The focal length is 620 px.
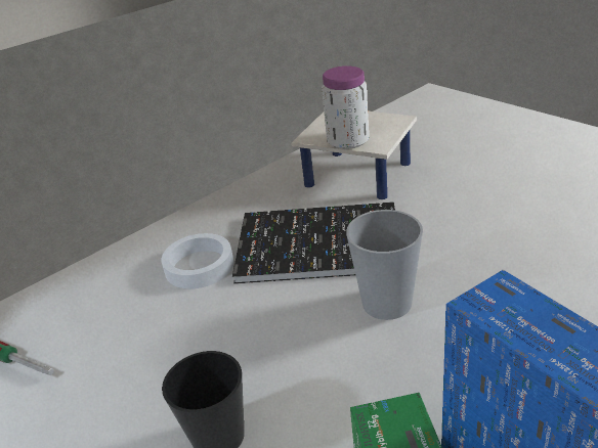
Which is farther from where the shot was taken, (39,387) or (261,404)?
(39,387)

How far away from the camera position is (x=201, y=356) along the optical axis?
2.049 feet

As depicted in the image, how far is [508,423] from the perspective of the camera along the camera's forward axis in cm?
44.1

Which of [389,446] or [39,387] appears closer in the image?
[389,446]

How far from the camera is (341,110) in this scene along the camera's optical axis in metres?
0.917

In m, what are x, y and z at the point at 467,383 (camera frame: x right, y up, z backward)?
(0.129, -0.122, -0.467)

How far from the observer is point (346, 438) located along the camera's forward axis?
0.620 metres

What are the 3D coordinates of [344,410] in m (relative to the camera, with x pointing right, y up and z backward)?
(0.048, -0.197, -0.649)

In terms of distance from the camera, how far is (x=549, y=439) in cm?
40.7

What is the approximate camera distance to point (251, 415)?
2.161 ft

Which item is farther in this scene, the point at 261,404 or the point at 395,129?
the point at 395,129

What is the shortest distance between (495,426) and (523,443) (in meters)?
0.027

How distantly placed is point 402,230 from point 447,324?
0.304 metres

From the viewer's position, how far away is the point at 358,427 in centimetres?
54.6

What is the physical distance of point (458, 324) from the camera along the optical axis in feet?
1.466

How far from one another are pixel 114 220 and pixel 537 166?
182.0 cm

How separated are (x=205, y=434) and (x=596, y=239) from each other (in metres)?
0.587
